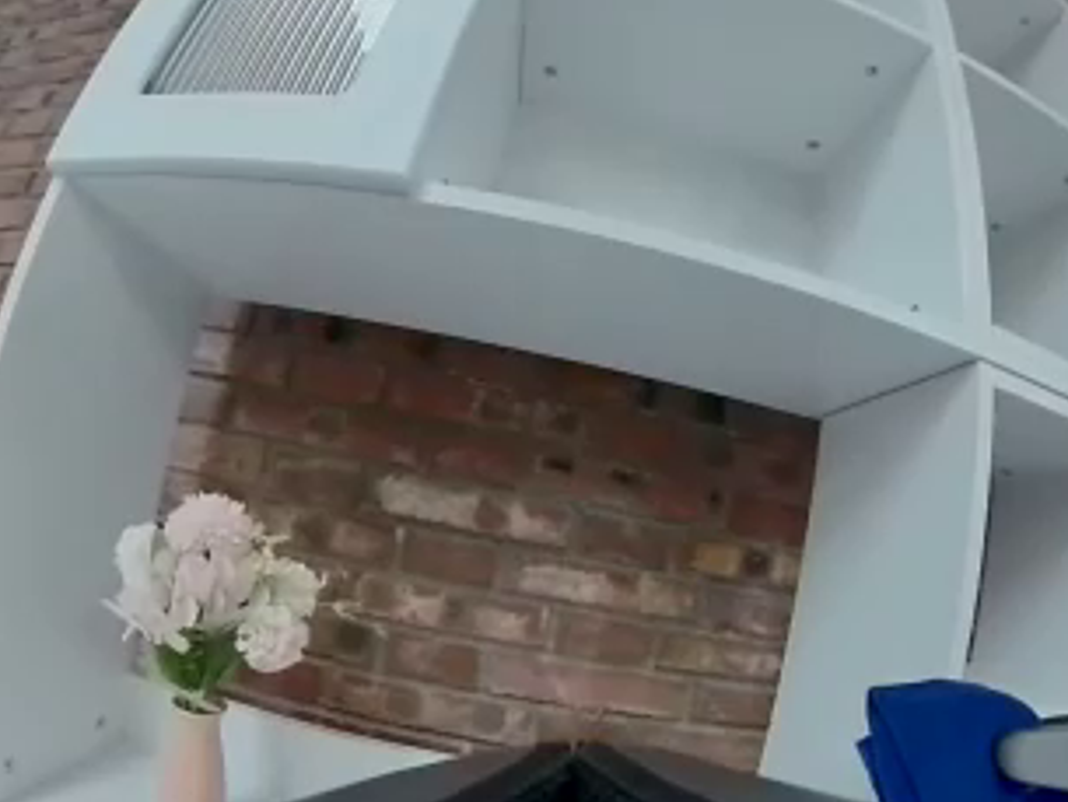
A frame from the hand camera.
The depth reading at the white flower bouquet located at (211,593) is two hundred ninety-two millimetres.
